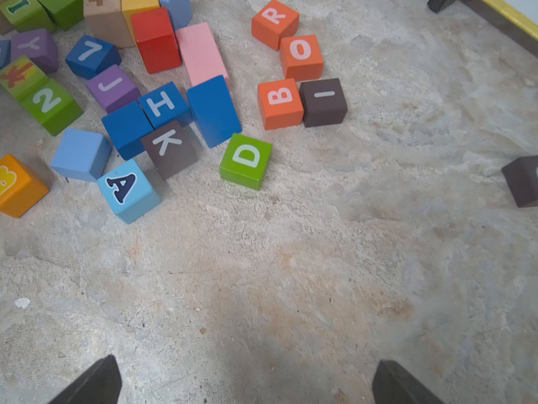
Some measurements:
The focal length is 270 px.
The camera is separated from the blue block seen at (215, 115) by 202 millimeters.
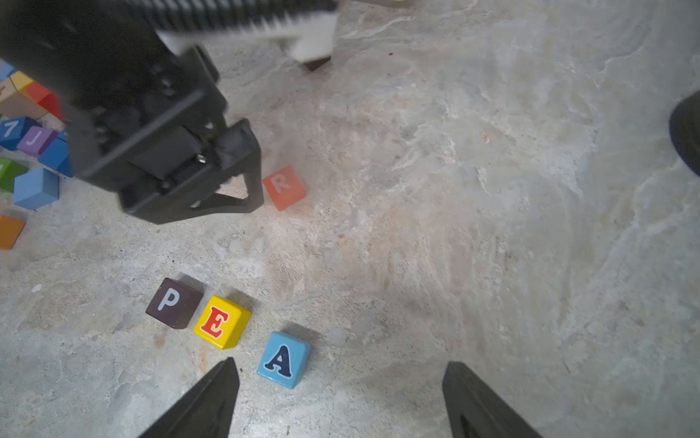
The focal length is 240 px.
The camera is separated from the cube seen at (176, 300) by 203 millimeters.
